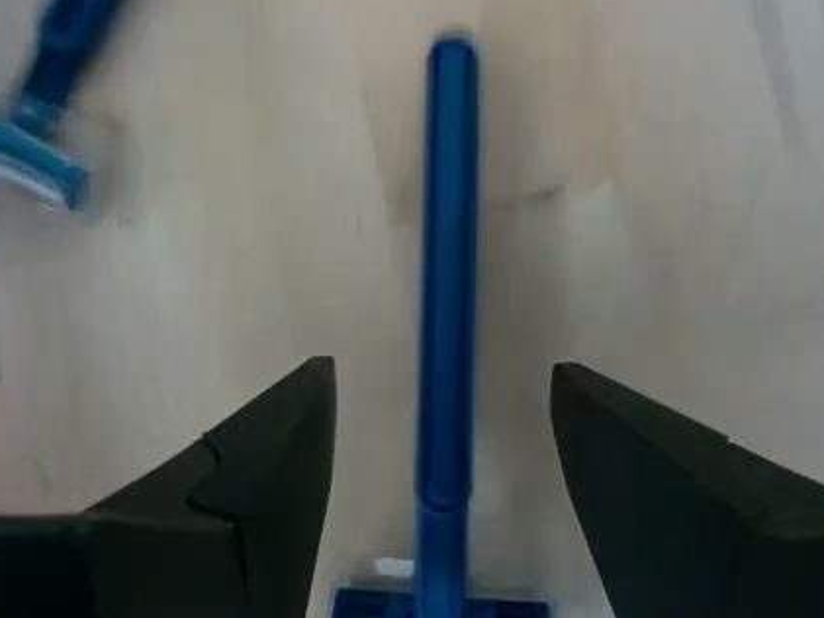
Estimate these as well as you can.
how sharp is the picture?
soft and a bit blurry
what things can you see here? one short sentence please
there are two blue razors on a pale surface and two black gripper fingers.
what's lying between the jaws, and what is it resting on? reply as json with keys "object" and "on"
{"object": "blue t-shaped razor", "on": "pale surface"}
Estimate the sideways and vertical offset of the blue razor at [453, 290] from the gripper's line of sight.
Correction is 0.001 m right and 0.016 m up.
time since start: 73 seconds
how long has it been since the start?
73 seconds
